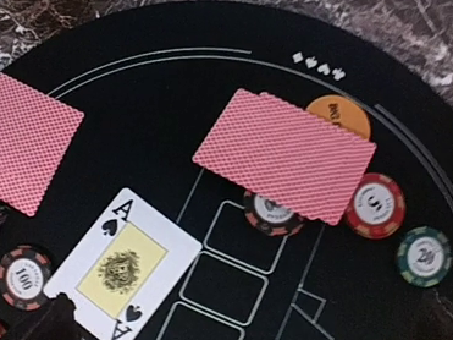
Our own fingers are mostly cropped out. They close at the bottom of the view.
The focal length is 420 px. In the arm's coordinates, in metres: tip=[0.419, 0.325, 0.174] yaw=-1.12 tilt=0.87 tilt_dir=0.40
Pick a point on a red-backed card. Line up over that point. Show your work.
Red-backed card: pixel (271, 147)
Going straight down, the gripper lands at: (230, 306)
Offset right in the picture ≈ 0.025 m
Offset up in the picture ≈ 0.100 m
Picture right, in the arm's axes = (cos(yaw), sin(yaw)) = (cos(-1.12), sin(-1.12)) = (0.436, -0.900)
Picture up, in the arm's axes = (-sin(yaw), cos(yaw)) = (0.900, 0.436)
Move = offset right · picture right + offset up · picture up = 0.025 · (0.436, -0.900) + 0.100 · (0.900, 0.436) = (0.101, 0.021) m
Goal = tip + move = (0.419, 0.325) + (0.101, 0.021) = (0.520, 0.346) m
Distance to move = √(0.101² + 0.021²) = 0.103 m
Lined up already (within 0.02 m)? 0.103 ≥ 0.02, so no
